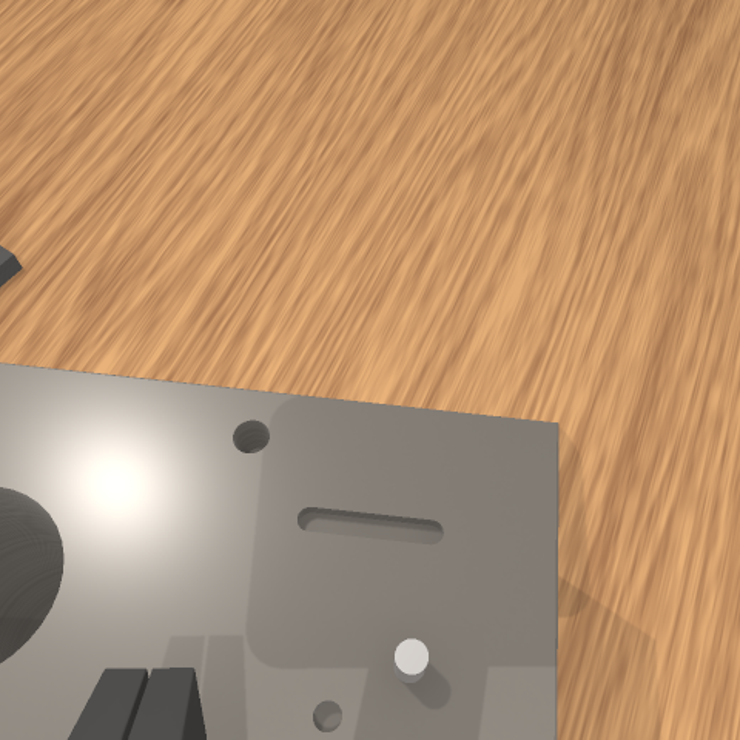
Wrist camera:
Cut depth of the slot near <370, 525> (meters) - 0.003 m
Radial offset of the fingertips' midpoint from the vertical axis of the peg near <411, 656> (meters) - 0.035 m
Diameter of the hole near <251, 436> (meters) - 0.007 m
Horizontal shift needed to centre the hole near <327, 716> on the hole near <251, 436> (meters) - 0.051 m
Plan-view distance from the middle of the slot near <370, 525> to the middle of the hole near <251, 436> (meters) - 0.028 m
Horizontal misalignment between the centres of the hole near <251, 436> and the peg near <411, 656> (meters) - 0.050 m
